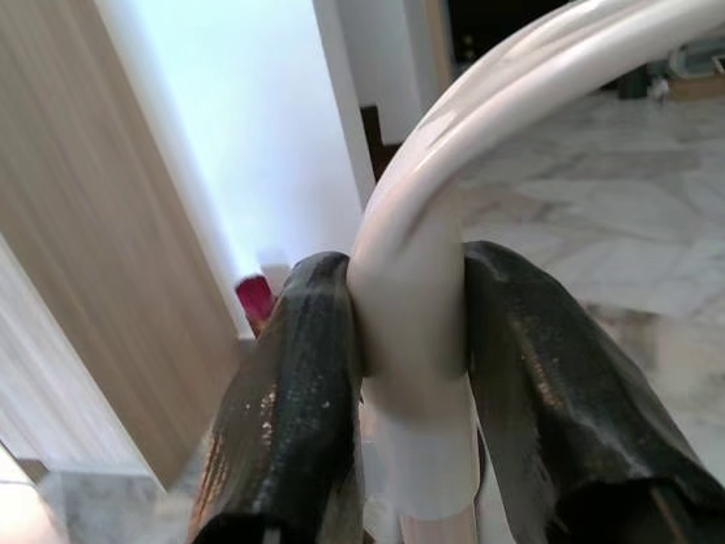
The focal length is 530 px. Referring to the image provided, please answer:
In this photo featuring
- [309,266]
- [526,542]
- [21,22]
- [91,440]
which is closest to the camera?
[526,542]

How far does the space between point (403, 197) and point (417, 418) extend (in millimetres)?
41

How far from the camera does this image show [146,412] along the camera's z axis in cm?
109.5

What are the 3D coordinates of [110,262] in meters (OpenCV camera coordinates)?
(-0.500, -0.018, 1.039)

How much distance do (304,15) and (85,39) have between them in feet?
1.43

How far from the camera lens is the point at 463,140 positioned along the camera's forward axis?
69 mm

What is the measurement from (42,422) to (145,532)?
12.68 inches

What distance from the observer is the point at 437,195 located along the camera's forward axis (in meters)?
0.08

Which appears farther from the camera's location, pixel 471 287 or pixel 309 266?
pixel 309 266

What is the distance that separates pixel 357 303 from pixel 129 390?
1.11 meters

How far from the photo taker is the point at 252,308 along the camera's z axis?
1.22 meters

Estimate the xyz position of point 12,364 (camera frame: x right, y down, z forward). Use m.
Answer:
(-0.680, 0.180, 1.012)

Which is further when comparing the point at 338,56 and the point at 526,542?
the point at 338,56

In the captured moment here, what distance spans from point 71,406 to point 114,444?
0.12 m

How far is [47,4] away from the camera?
0.95 metres

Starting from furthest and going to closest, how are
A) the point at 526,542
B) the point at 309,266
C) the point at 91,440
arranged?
the point at 91,440 > the point at 309,266 > the point at 526,542

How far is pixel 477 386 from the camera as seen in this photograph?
0.278 ft

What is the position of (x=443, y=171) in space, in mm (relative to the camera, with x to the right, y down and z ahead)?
(11, -14, 73)

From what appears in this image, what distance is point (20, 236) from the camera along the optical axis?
2.860ft

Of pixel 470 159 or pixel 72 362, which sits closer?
pixel 470 159

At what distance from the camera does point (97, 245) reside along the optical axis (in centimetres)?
101.2

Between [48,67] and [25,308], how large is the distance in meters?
0.43

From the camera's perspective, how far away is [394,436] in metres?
0.09
